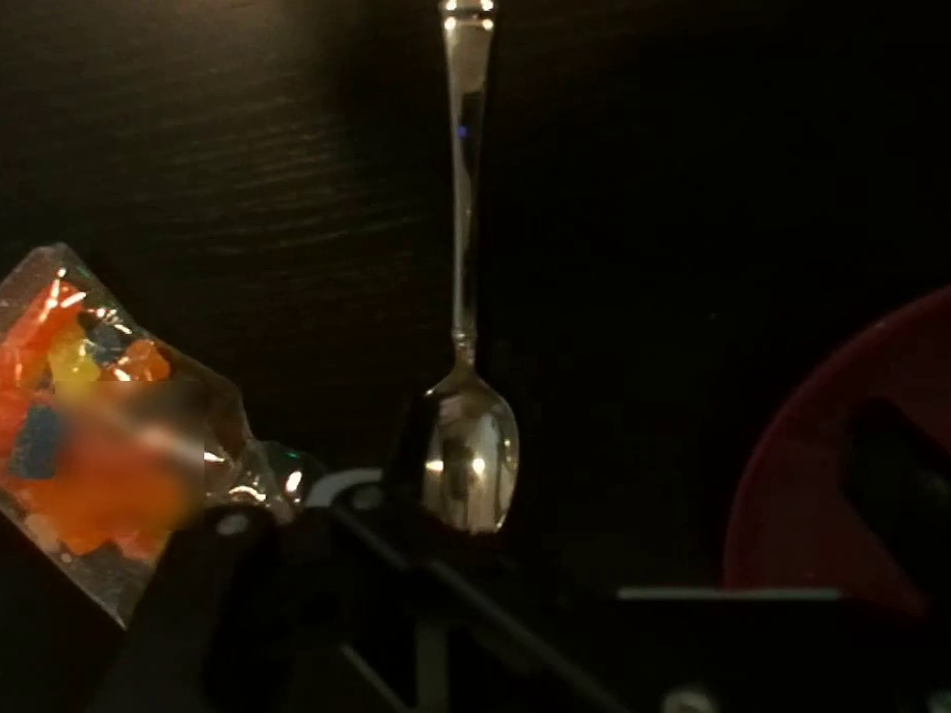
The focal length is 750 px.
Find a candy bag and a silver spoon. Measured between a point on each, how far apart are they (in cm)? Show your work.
Candy bag: at (75, 438), depth ≈ 22.5 cm
Silver spoon: at (465, 214), depth ≈ 21.5 cm
Offset across the image ≈ 13.5 cm
Depth offset = 22.5 - 21.5 = 1.0 cm
Total distance = √(offset across the image² + depth offset²) = √(13.5² + 1.0²) = 13.5 cm
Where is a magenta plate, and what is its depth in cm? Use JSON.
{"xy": [789, 468], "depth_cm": 23.0}
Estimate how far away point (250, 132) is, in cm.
20.9
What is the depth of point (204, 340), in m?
0.230
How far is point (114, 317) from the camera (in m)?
0.222
